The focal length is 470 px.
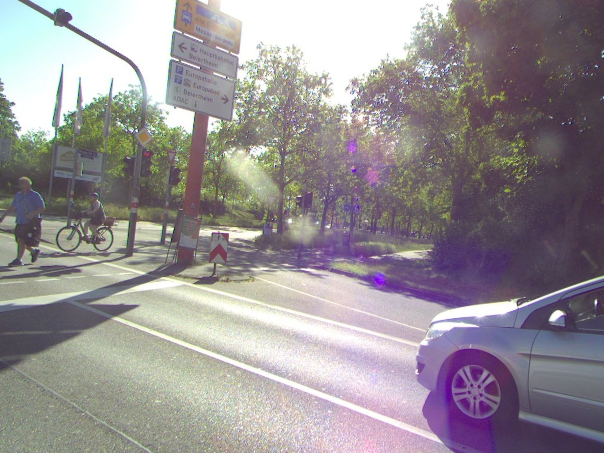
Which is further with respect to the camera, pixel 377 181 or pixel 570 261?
pixel 377 181

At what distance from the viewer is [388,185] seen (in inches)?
1327

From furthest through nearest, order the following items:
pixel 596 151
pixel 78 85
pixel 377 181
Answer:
1. pixel 78 85
2. pixel 377 181
3. pixel 596 151

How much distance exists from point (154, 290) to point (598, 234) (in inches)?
617

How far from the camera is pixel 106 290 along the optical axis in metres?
8.60

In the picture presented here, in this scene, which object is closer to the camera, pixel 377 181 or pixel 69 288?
pixel 69 288

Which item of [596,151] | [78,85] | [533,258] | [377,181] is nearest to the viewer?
[596,151]

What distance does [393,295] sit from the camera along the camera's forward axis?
1272cm

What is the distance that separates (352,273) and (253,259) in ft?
15.3

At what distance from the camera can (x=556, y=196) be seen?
1278cm

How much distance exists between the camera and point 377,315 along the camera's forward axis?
929cm

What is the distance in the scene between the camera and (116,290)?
876 centimetres

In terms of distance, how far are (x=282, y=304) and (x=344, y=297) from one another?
2457 millimetres

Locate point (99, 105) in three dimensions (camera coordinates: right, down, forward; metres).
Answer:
(-16.56, -9.65, 41.24)

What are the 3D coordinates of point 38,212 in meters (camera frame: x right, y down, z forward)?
(-5.44, -0.27, 10.50)

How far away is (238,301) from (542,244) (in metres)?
10.7

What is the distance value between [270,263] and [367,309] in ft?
28.3

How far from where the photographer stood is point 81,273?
10.2 meters

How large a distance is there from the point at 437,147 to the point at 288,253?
45.6ft

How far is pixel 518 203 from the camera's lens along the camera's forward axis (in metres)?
16.3

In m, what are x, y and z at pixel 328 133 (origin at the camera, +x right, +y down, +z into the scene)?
(1.93, -6.30, 33.15)

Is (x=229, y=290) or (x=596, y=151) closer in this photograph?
(x=229, y=290)

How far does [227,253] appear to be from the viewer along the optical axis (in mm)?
12489
